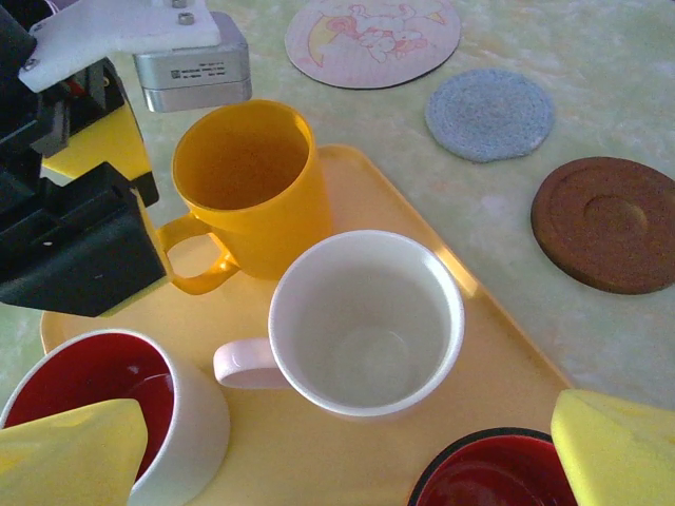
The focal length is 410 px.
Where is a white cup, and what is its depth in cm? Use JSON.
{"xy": [364, 322], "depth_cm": 25.8}
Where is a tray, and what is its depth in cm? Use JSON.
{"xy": [496, 358], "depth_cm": 25.4}
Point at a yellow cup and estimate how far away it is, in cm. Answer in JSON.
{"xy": [243, 179], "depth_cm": 29.0}
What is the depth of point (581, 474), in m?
0.084
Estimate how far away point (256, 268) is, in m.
0.265
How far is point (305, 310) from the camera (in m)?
0.202
